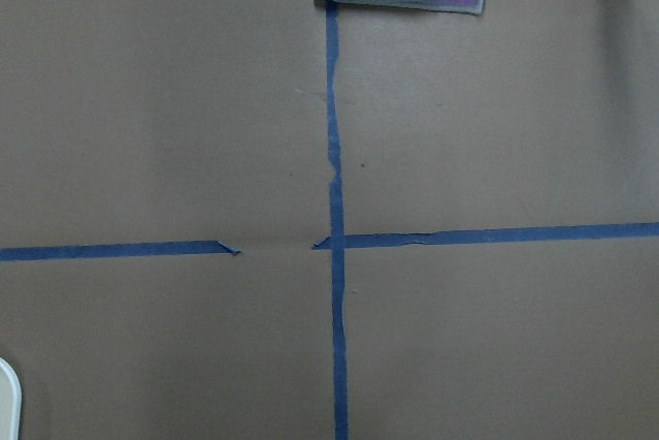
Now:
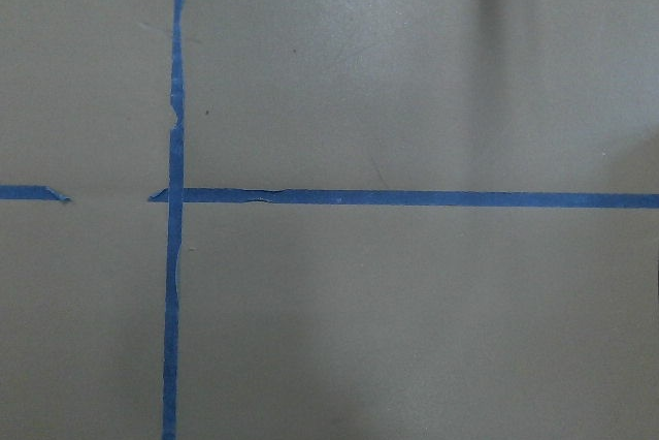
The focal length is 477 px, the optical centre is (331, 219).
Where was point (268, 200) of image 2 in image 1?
[424, 242]
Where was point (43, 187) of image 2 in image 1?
[215, 241]
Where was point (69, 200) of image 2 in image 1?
[239, 252]
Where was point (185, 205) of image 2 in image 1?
[346, 250]
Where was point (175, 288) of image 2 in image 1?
[342, 329]
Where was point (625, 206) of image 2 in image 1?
out of view
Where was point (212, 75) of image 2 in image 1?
[365, 131]
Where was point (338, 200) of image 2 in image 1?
[490, 239]
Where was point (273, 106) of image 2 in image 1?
[423, 156]
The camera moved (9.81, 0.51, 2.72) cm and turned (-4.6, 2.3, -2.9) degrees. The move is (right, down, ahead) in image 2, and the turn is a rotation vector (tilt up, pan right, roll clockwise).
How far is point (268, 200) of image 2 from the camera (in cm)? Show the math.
Same point in image 1: (424, 242)
Lens distortion: small
Without the rotation = (424, 242) rotated by (4.6, -2.3, 2.9) degrees = (404, 208)
Parallax in x = 404 − 268 = 136 px
Pixels from centre = 404 − 331 = 73 px
Depth = (focal length × move right − pixels from centre × move ahead) / parallax = (477 × 9.81 − 73 × 2.72) / 136 = (4679.37 − 198.56) / 136 = 4480.81 / 136 = 32.9 cm
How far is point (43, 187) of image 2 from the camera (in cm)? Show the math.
Same point in image 1: (215, 241)
Lens distortion: small
Without the rotation = (215, 241) rotated by (4.6, -2.3, 2.9) degrees = (195, 196)
Parallax in x = 195 − 43 = 152 px
Pixels from centre = 195 − 331 = -136 px
Depth = (focal length × move right − pixels from centre × move ahead) / parallax = (477 × 9.81 − (-136) × 2.72) / 152 = (4679.37 − (-369.92)) / 152 = 5049.29 / 152 = 33.2 cm
